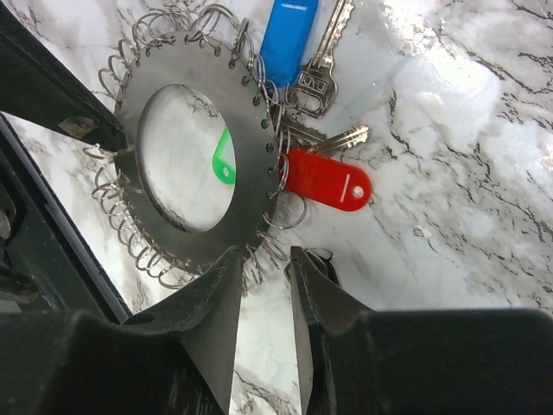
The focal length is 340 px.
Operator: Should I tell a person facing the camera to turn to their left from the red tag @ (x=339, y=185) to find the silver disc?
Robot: no
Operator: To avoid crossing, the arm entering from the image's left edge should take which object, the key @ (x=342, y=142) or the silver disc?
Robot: the silver disc
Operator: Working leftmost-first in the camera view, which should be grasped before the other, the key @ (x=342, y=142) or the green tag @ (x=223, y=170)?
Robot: the green tag
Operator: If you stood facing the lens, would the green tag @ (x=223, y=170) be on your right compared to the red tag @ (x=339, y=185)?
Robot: yes
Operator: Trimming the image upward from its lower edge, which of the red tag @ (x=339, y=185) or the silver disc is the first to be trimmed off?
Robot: the red tag
